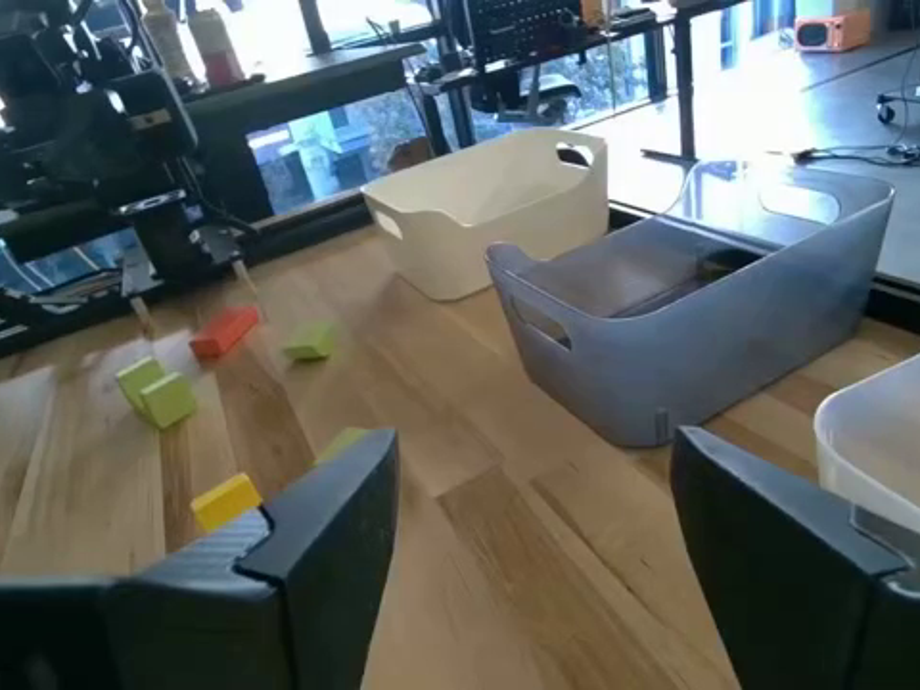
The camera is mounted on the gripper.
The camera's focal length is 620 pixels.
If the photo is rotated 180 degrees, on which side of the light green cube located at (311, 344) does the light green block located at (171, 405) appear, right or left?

Right.

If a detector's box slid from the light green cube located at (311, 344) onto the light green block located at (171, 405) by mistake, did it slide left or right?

Left.

